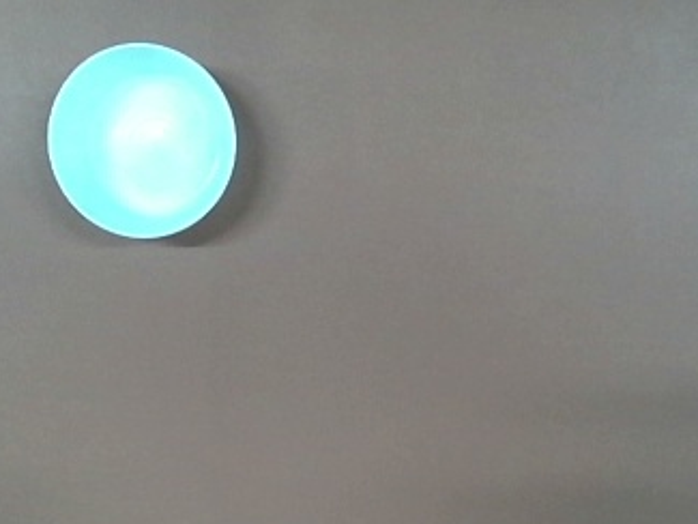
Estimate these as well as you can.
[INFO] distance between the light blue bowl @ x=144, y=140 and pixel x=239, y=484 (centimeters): 24.8
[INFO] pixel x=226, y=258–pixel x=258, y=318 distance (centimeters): 4.7
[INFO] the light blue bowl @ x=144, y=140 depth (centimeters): 55.9
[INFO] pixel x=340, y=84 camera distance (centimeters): 56.6
